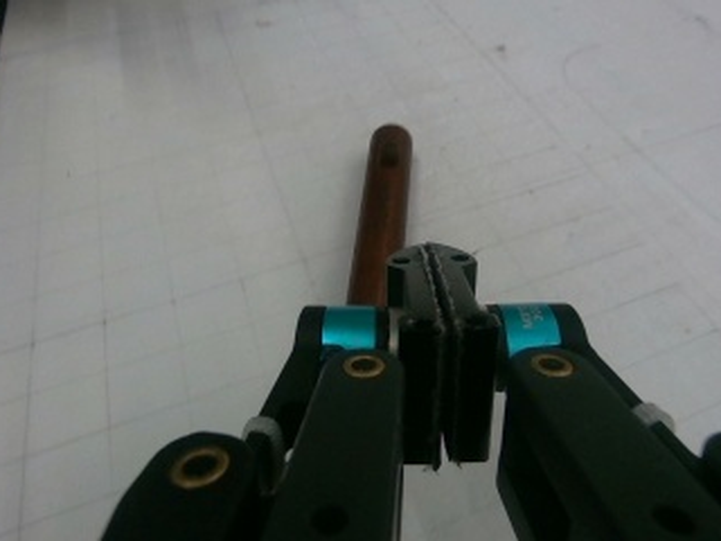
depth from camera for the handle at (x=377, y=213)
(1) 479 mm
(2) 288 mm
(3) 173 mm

3

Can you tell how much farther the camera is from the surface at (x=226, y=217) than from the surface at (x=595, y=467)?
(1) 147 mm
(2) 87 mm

1

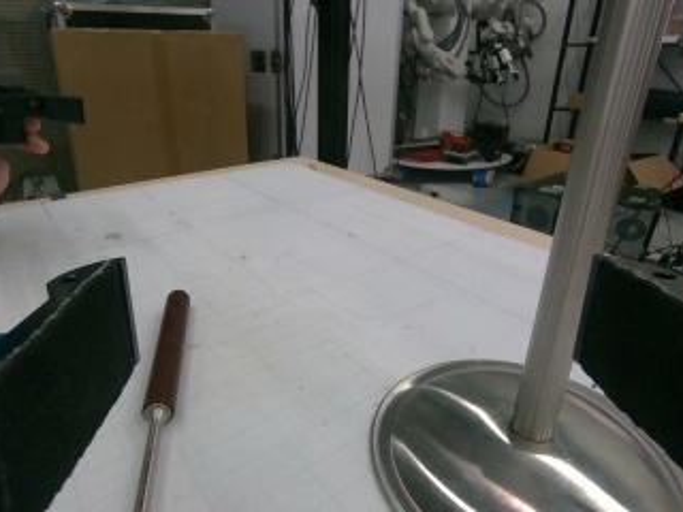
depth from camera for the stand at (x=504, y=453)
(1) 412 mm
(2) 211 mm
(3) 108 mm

2

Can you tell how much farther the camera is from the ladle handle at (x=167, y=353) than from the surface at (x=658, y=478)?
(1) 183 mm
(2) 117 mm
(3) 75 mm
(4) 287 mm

3

